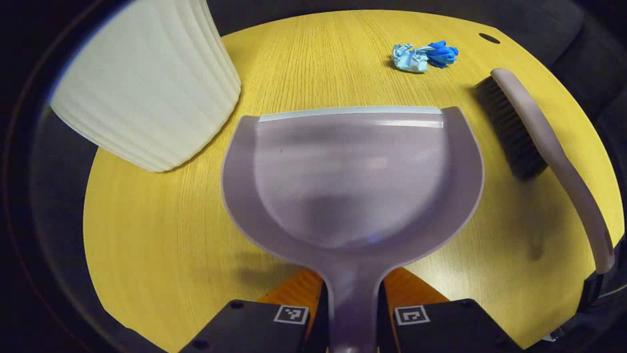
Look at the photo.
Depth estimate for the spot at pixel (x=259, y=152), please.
Approximately 191 mm
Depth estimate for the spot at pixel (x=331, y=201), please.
Approximately 165 mm
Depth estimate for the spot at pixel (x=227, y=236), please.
Approximately 182 mm
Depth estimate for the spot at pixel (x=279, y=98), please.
Approximately 243 mm
